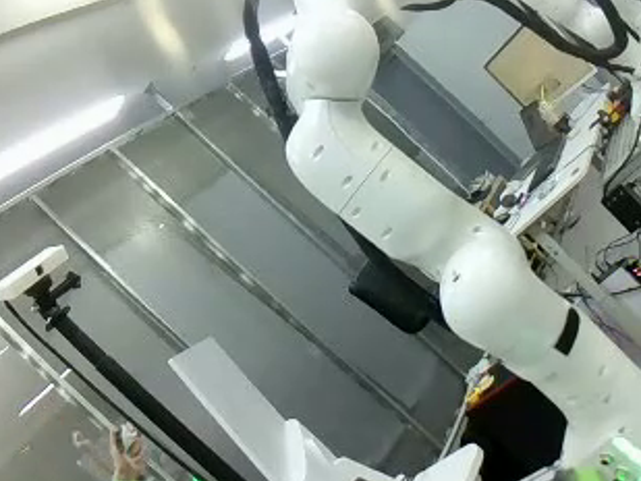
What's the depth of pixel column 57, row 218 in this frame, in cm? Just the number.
337.9
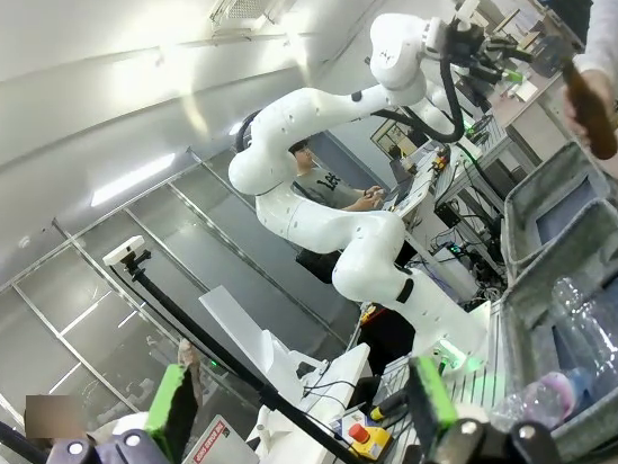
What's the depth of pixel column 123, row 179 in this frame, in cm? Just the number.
320.9
